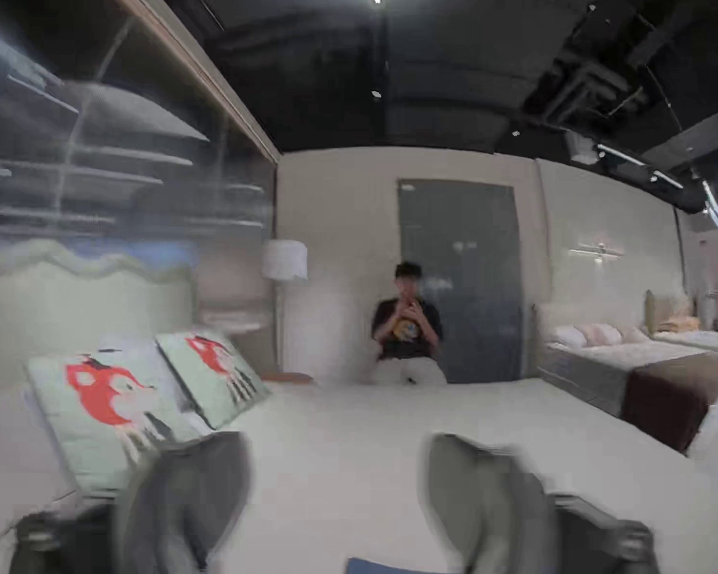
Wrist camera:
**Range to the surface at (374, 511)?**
0.4 m.

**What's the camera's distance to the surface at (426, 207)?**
The depth is 3.0 m.

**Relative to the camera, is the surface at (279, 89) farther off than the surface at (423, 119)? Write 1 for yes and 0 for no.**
1

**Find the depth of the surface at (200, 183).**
The depth is 1.6 m.

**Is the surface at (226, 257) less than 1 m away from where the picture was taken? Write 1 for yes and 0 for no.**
0

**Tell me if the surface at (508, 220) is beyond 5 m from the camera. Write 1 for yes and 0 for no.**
0

